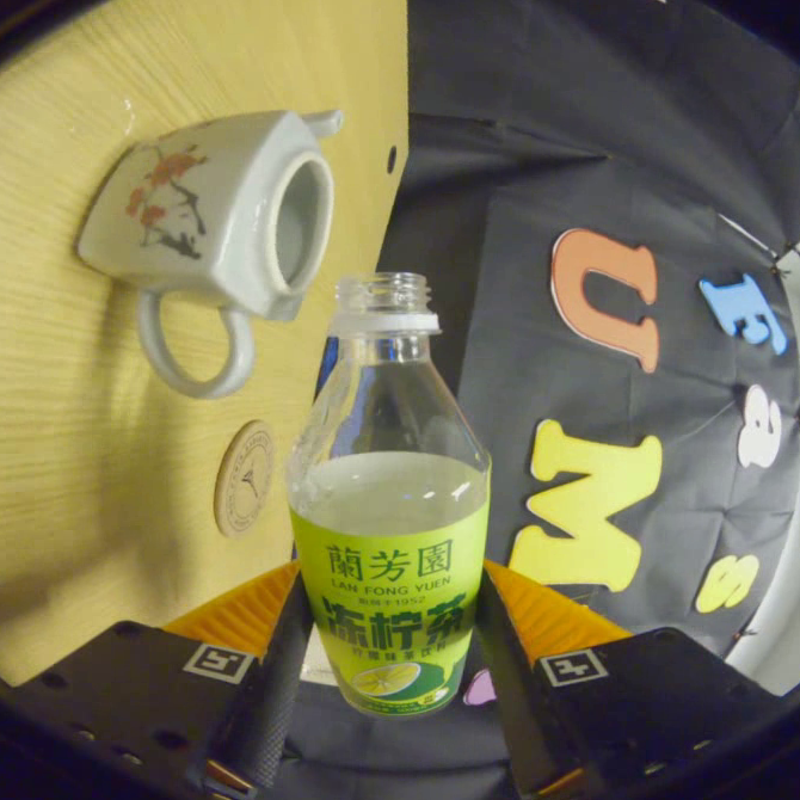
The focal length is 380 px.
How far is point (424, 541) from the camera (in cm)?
9.2
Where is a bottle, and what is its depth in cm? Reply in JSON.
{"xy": [389, 468], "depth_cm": 9.6}
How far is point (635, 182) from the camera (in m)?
0.790
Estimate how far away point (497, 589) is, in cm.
10.8
